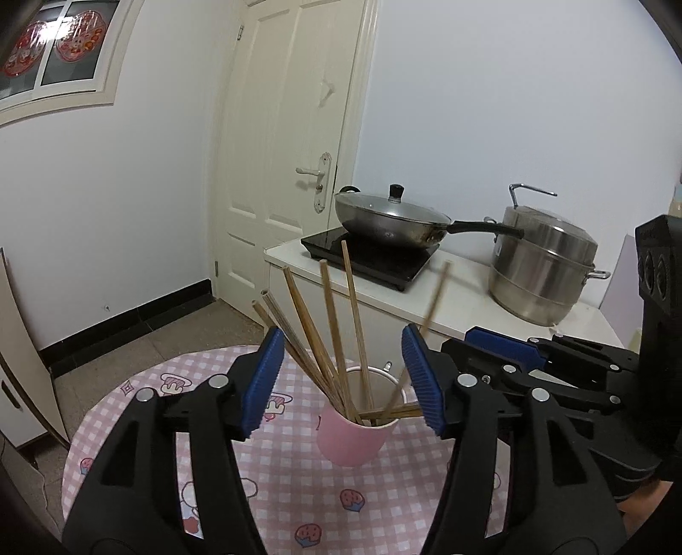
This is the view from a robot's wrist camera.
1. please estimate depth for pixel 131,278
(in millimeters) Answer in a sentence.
Pixel 131,278 sits 1144 mm from the camera.
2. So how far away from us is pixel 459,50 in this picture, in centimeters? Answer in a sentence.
The range from the camera to pixel 459,50 is 62.7 cm.
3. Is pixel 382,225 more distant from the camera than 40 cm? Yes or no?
Yes
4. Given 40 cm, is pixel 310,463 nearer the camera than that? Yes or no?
Yes
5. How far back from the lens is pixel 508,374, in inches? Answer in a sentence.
The camera is separated from pixel 508,374 by 3.7 in.
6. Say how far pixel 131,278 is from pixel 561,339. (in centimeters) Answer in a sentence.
The direct distance between pixel 131,278 and pixel 561,339 works out to 169.1 cm.
